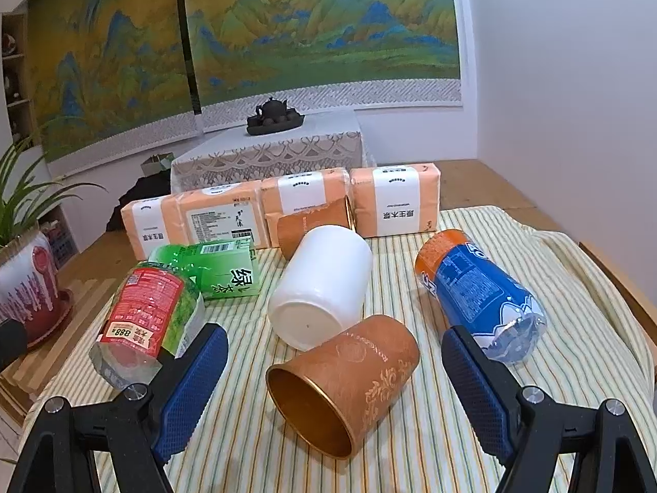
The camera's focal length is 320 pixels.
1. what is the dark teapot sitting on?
it's on a table covered with a pale lace cloth at the back.
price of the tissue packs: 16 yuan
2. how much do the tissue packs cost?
16 yuan
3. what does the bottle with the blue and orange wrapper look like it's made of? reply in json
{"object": "bottle", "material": "plastic"}
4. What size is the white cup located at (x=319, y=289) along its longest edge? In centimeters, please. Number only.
12
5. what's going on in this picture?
a black two-fingered gripper is reaching toward a striped cloth with cups, bottles and packs scattered on it, in a room with a big landscape painting on the wall.
